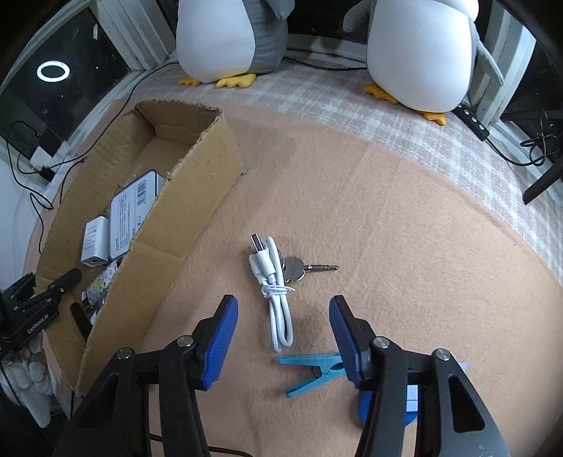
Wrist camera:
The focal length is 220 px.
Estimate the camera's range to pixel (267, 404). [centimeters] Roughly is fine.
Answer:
That's 13 centimeters.
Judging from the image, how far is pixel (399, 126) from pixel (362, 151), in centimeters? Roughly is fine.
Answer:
They're about 7 centimeters apart.
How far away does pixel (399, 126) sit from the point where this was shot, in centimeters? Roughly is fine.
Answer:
18 centimeters.
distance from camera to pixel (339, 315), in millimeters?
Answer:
I'd estimate 94 millimeters.
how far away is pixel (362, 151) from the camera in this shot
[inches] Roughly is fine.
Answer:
7 inches.
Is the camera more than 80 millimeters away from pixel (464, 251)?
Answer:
yes
